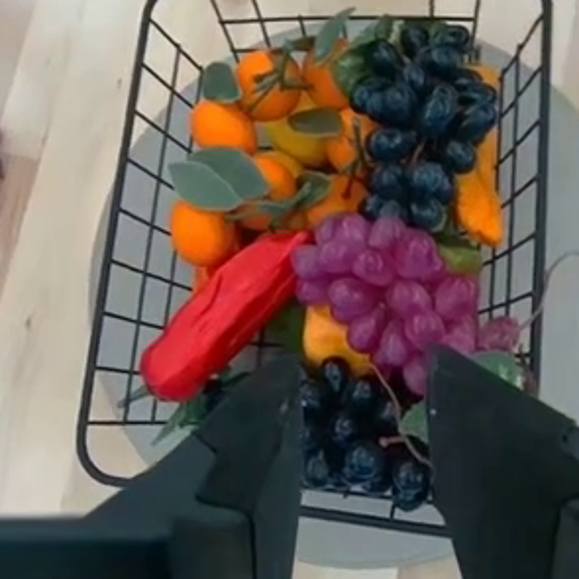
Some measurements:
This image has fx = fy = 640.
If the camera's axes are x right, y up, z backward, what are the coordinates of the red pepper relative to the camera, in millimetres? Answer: (-32, -11, -354)
